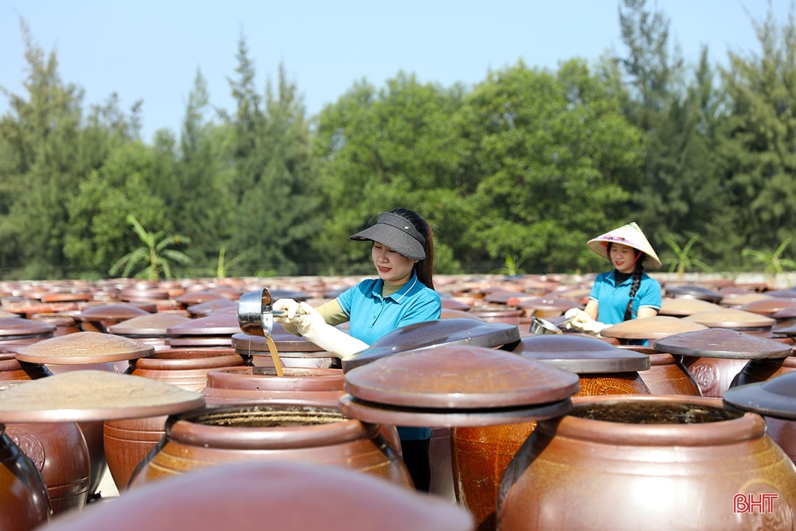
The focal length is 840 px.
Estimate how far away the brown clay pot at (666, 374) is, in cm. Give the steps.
Opposite edges: (621, 347), (702, 395)
Real size ≈ 44.4 cm
Size in the image = sqrt((702 - 621)^2 + (395 - 347)^2) = 94 px
Depth = focal length * real size / size in the image = 840 * 44.4 / 94 = 396.8 cm
